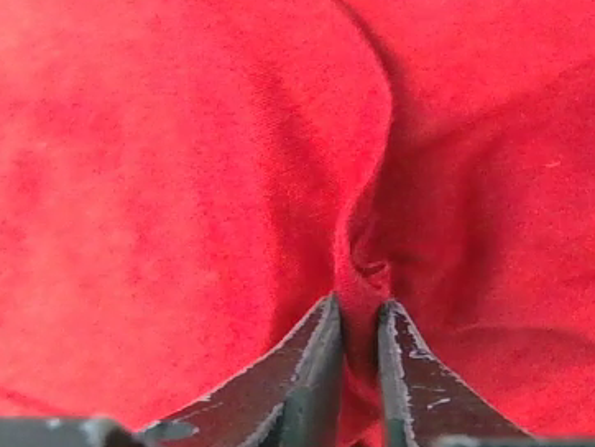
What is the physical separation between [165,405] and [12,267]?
0.061 m

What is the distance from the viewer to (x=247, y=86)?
0.581 ft

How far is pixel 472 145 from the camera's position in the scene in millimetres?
167

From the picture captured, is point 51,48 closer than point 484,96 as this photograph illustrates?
No

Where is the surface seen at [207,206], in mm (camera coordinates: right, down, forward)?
(-24, -5, 183)

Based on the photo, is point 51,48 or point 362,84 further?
point 51,48

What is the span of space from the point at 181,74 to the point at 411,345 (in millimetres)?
108

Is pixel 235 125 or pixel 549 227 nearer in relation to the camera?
pixel 549 227

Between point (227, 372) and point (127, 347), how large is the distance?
0.105 ft

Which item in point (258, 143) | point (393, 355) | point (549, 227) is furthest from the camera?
point (258, 143)

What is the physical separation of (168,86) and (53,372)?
3.63 inches

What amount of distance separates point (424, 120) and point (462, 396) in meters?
0.098

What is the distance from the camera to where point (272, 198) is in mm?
174

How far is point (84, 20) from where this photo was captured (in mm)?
189

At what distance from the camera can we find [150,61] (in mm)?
185

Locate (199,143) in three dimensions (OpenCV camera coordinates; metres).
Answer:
(-0.026, -0.022, 0.183)

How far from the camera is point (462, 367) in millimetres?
172

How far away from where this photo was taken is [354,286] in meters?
0.152

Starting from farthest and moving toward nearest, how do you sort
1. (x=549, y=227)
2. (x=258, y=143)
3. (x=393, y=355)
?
(x=258, y=143) > (x=549, y=227) > (x=393, y=355)

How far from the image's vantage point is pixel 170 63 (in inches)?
7.24

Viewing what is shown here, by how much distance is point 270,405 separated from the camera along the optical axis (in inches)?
3.38

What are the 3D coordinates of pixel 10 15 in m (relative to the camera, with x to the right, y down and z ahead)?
(-0.080, -0.059, 0.195)

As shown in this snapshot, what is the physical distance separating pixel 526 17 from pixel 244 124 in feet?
0.260
